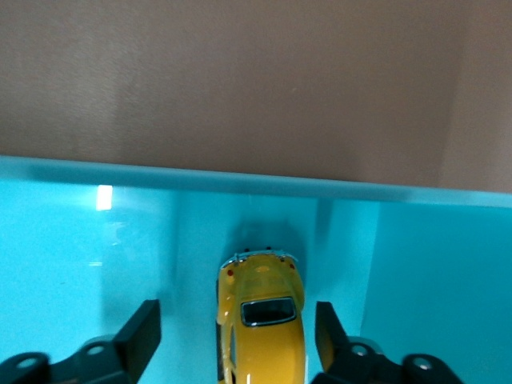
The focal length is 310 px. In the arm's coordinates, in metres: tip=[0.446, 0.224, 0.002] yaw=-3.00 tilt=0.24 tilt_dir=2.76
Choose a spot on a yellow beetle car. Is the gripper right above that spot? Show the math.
Yellow beetle car: pixel (262, 319)
Spot straight below the gripper: (239, 312)
Error right in the picture ≈ 0.007 m
Error up in the picture ≈ 0.012 m (as if seen from straight overhead; perspective puts the point's pixel below the landing spot)
Picture right, in the arm's axes = (cos(yaw), sin(yaw)) = (cos(-3.00), sin(-3.00)) = (-0.990, -0.141)
Picture up, in the arm's axes = (-sin(yaw), cos(yaw)) = (0.141, -0.990)
Move = error right × picture right + error up × picture up = 0.007 × (-0.990, -0.141) + 0.012 × (0.141, -0.990) = (-0.005, -0.013) m
Goal = tip + move = (0.446, 0.224) + (-0.005, -0.013) = (0.441, 0.211) m
Distance to move = √((-0.005)² + (-0.013)²) = 0.014 m
Lined up (within 0.02 m)? 0.014 < 0.02, so yes
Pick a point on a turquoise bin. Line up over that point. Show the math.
Turquoise bin: pixel (96, 248)
Spot straight below the gripper: (239, 312)
Error right in the picture ≈ -0.070 m
Error up in the picture ≈ 0.037 m
Picture right, in the arm's axes = (cos(yaw), sin(yaw)) = (cos(-3.00), sin(-3.00)) = (-0.990, -0.141)
Picture up, in the arm's axes = (-sin(yaw), cos(yaw)) = (0.141, -0.990)
Move = error right × picture right + error up × picture up = -0.070 × (-0.990, -0.141) + 0.037 × (0.141, -0.990) = (0.075, -0.027) m
Goal = tip + move = (0.446, 0.224) + (0.075, -0.027) = (0.521, 0.197) m
Distance to move = √(0.075² + (-0.027)²) = 0.080 m
Lined up before the move (within 0.02 m)? 0.080 ≥ 0.02, so no
